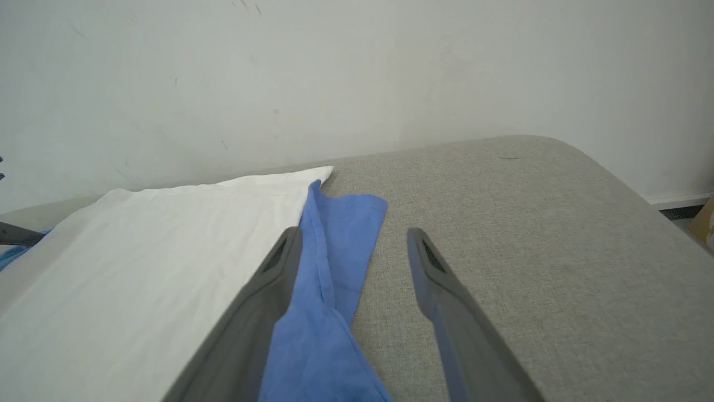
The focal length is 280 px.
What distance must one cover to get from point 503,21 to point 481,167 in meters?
0.242

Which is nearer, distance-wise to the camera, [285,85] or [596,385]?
[596,385]

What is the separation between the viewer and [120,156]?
1.870 ft

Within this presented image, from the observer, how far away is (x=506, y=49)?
1.360ft

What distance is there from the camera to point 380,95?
470mm

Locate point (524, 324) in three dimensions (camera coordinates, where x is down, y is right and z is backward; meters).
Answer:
(0.081, 0.109, -0.176)

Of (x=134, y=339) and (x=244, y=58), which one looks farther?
(x=244, y=58)

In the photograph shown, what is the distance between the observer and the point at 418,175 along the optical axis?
32.8 cm

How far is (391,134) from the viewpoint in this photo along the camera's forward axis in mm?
517

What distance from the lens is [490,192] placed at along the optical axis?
0.926 ft

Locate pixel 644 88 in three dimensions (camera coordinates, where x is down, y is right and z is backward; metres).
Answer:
(-0.191, 0.489, -0.439)

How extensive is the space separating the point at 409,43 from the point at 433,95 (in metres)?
0.094

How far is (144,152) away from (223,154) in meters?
0.170

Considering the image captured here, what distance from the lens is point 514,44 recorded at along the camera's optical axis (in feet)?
1.345

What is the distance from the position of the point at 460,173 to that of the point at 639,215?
6.33 inches

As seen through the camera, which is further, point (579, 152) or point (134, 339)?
point (579, 152)

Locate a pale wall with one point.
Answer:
[357, 72]

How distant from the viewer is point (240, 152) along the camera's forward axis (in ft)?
1.816
